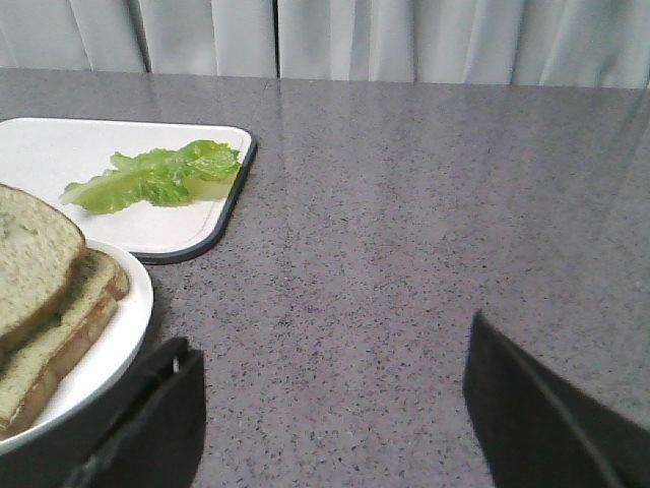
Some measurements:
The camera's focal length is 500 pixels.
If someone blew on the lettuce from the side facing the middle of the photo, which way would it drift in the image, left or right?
left
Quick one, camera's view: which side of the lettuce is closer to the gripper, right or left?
right
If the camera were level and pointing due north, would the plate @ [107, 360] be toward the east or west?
west
